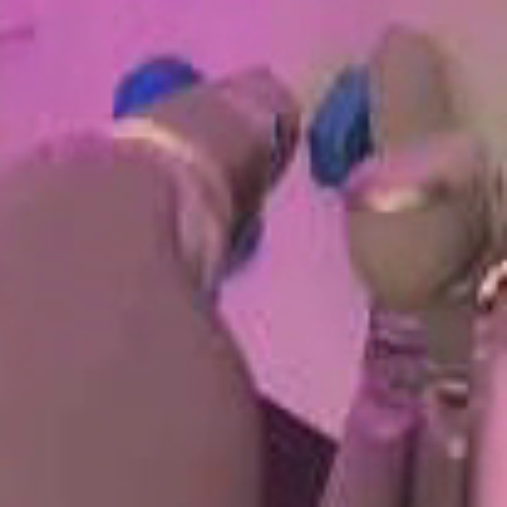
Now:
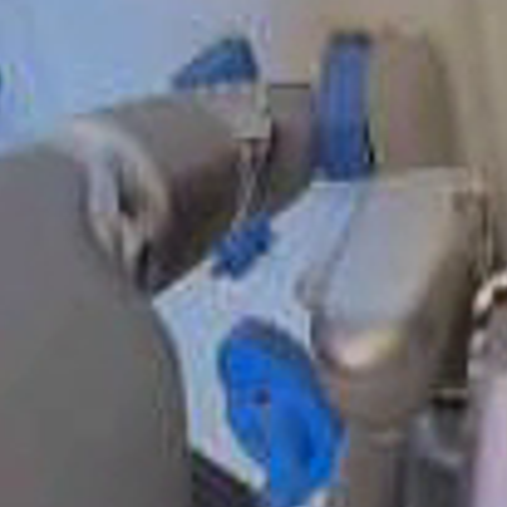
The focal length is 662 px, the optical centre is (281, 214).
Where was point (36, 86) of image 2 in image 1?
out of view
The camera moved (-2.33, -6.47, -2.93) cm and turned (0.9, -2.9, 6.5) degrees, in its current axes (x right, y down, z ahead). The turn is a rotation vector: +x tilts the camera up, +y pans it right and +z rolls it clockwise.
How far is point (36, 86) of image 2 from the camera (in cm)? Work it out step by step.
In image 1: out of view, so can't triangulate
Depth by eye ≈ 25.3 cm
